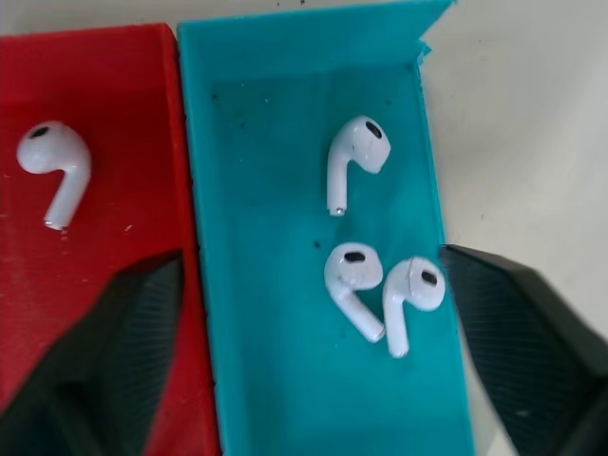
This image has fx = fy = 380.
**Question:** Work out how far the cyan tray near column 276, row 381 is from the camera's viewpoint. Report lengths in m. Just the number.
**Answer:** 0.143

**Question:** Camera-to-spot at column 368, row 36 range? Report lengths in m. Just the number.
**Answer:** 0.126

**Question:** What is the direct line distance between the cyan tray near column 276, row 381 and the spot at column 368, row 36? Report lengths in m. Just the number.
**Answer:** 0.129

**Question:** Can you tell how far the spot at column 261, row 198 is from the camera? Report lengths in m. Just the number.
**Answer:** 0.143

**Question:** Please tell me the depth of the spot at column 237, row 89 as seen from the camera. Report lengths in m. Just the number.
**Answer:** 0.142

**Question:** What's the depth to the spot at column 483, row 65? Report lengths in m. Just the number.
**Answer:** 0.157

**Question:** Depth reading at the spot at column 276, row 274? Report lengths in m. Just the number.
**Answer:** 0.143

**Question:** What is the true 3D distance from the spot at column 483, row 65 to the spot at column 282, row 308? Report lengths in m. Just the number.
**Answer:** 0.132

